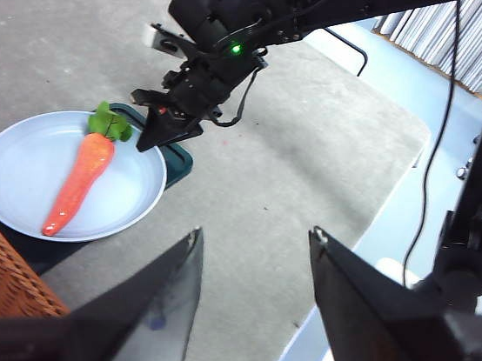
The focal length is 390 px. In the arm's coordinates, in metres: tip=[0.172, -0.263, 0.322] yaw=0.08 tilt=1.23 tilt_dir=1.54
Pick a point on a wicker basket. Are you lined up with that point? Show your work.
Wicker basket: pixel (9, 290)
Where the gripper would land if it went straight down: below the image
Offset right in the image ≈ -0.140 m
Offset up in the image ≈ 0.109 m
Image right, in the arm's axes = (cos(yaw), sin(yaw)) = (cos(0.08), sin(0.08)) = (0.997, 0.080)
Image up, in the arm's axes = (-sin(yaw), cos(yaw)) = (-0.080, 0.997)
Move = offset right × image right + offset up × image up = -0.140 × (0.997, 0.080) + 0.109 × (-0.080, 0.997) = (-0.148, 0.097) m
Goal = tip + move = (0.172, -0.263) + (-0.148, 0.097) = (0.024, -0.166) m
Distance to move = √((-0.148)² + 0.097²) = 0.177 m
Lined up (within 0.02 m)? 0.177 ≥ 0.02, so no
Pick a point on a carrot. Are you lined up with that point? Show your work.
Carrot: pixel (107, 125)
Where the gripper would land if it went straight down: below the image
Offset right in the image ≈ -0.124 m
Offset up in the image ≈ 0.343 m
Image right, in the arm's axes = (cos(yaw), sin(yaw)) = (cos(0.08), sin(0.08)) = (0.997, 0.080)
Image up, in the arm's axes = (-sin(yaw), cos(yaw)) = (-0.080, 0.997)
Move = offset right × image right + offset up × image up = -0.124 × (0.997, 0.080) + 0.343 × (-0.080, 0.997) = (-0.151, 0.332) m
Goal = tip + move = (0.172, -0.263) + (-0.151, 0.332) = (0.021, 0.069) m
Distance to move = √((-0.151)² + 0.332²) = 0.365 m
Lined up (within 0.02 m)? 0.365 ≥ 0.02, so no
